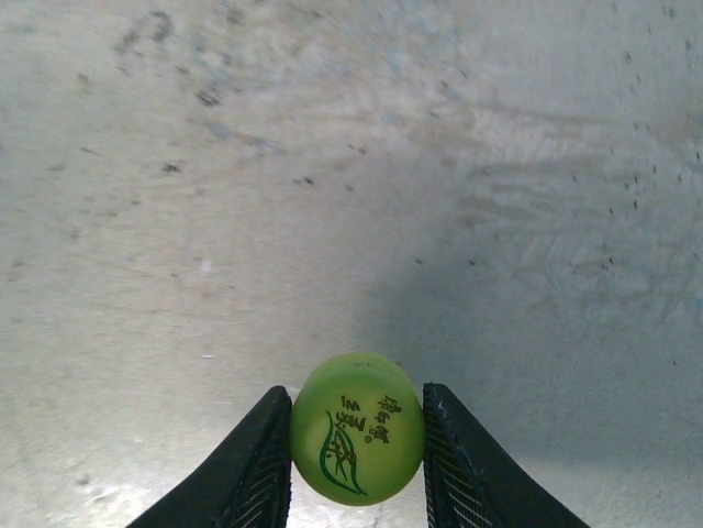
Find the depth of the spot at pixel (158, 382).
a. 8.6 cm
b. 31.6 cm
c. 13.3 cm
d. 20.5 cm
c
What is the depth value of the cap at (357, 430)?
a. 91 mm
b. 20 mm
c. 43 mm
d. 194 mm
a
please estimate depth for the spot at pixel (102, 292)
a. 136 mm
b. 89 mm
a
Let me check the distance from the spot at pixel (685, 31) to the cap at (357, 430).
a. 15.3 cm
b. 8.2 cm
a
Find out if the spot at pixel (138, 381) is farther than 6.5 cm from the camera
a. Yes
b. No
a
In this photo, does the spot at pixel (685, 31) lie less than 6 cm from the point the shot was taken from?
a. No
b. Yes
a
